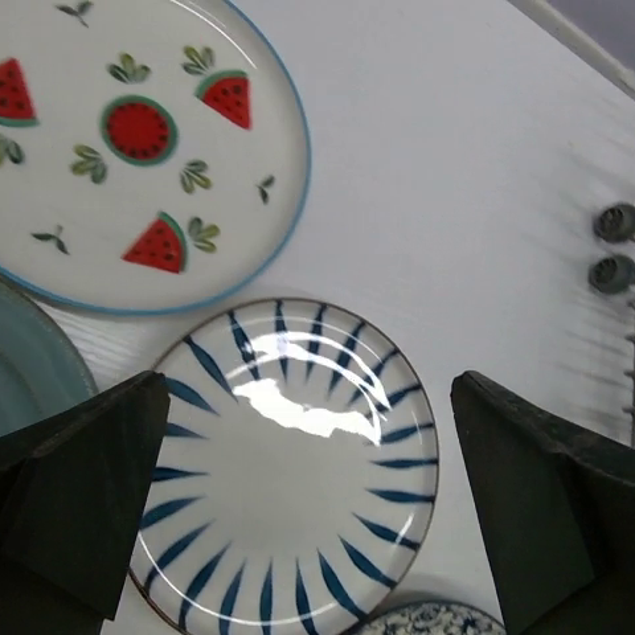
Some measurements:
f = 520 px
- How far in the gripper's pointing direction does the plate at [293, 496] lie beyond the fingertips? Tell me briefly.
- The approach depth from the fingertips to the plate at [293, 496] is about 3 centimeters.
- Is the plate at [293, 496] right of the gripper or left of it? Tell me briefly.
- Horizontally, the plate at [293, 496] is offset from the gripper to the left.
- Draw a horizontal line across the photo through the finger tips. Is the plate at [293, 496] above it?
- No.
